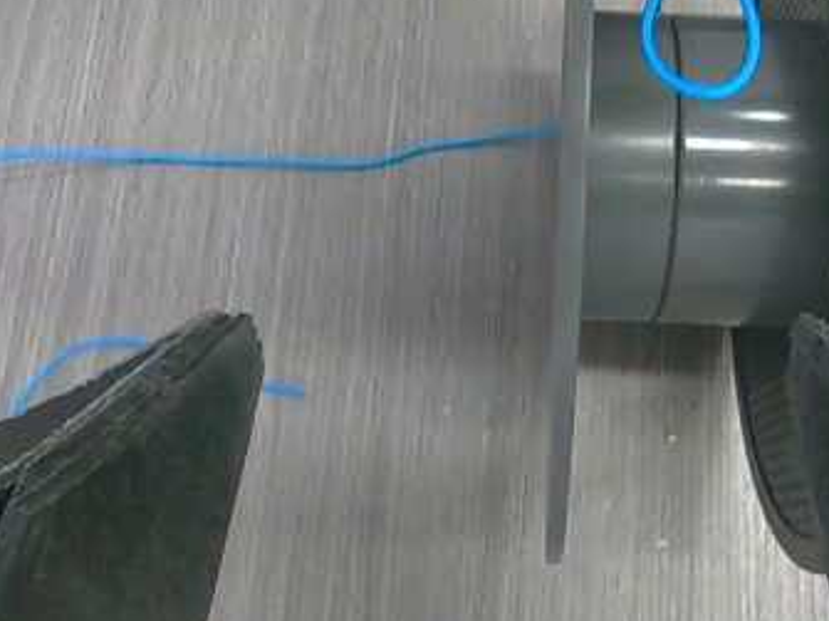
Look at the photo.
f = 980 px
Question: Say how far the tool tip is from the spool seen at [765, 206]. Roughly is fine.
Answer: 9 centimetres

